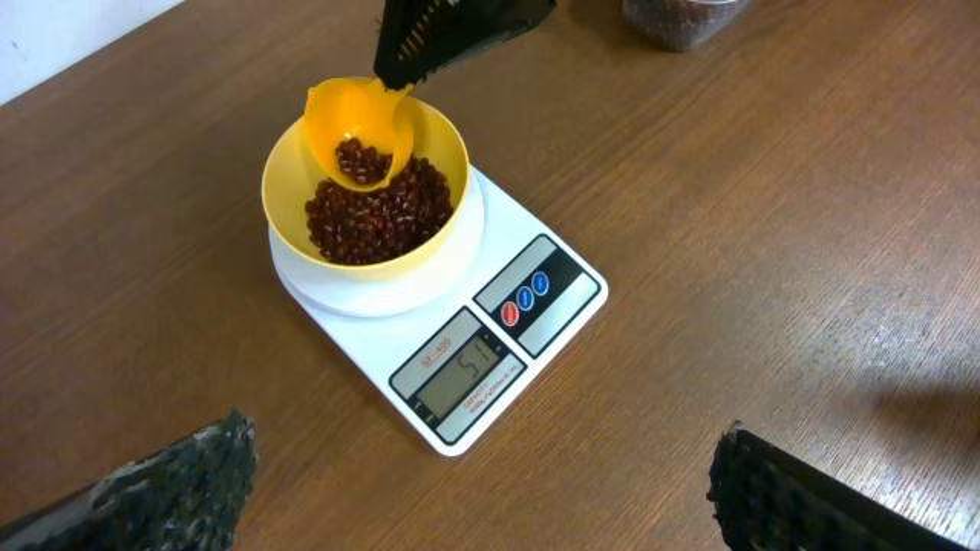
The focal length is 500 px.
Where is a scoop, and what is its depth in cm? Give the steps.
Location: (352, 106)
Edge pixels: (357, 78), (357, 190)
Span in the image = 190 - 78 = 112 px
True span ≈ 6.4 cm
Depth = focal length * true span / span in the image = 500 * 6.4 / 112 = 28.6 cm
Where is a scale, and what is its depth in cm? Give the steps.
Location: (450, 331)
Edge pixels: (350, 357), (509, 198)
Span in the image = sqrt((509 - 350)^2 + (357 - 198)^2) = 225 px
True span ≈ 15.0 cm
Depth = focal length * true span / span in the image = 500 * 15.0 / 225 = 33.3 cm
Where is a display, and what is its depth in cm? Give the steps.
Location: (475, 360)
Edge pixels: (427, 407), (489, 346)
Span in the image = sqrt((489 - 427)^2 + (407 - 346)^2) = 87 px
True span ≈ 5.3 cm
Depth = focal length * true span / span in the image = 500 * 5.3 / 87 = 30.5 cm
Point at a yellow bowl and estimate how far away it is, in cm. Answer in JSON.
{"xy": [294, 173], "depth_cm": 30.9}
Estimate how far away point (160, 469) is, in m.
0.071
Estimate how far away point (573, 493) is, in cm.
29.5
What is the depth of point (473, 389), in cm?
30.3
